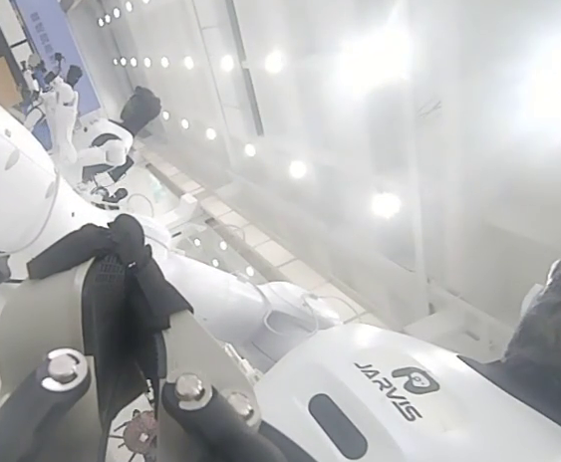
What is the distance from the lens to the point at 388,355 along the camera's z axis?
1.520ft

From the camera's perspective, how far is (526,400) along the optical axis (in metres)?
0.493

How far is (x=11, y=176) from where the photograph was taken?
30.2 centimetres

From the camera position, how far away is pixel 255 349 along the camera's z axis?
0.600 m

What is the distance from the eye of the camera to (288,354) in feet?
1.678

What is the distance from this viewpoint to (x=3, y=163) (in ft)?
0.962

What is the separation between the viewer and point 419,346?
0.491 m

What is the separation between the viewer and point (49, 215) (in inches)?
13.40
